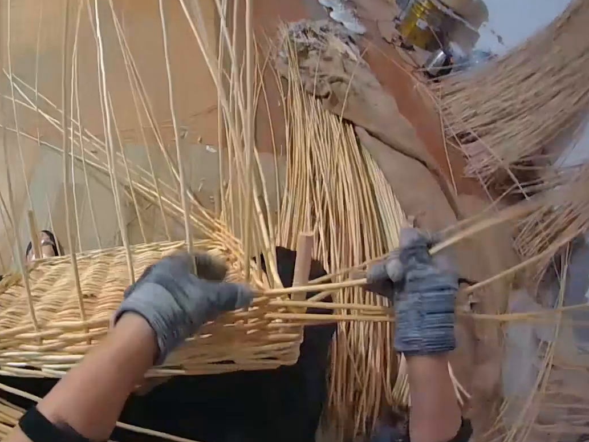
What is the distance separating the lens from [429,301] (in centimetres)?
28.2

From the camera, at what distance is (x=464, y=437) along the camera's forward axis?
0.912 feet

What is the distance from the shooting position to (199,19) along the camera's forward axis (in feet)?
4.34

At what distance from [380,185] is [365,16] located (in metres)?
1.58

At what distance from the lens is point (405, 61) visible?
6.087ft

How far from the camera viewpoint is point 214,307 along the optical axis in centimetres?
28.1

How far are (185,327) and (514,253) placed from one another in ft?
5.07

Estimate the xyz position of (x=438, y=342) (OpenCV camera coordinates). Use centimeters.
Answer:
(13.2, 10.0, 27.8)

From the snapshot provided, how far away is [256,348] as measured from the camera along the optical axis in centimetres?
34.1

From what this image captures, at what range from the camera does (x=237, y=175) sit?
104.3 centimetres

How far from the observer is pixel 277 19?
1.51 m

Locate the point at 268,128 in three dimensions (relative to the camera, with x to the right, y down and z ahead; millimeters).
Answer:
(-78, -316, 1168)

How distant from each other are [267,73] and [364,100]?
38.9cm

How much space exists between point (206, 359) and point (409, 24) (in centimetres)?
228.2

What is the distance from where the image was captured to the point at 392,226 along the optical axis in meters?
1.07

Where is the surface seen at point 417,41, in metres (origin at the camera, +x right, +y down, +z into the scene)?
(0.862, -1.151, 1.975)
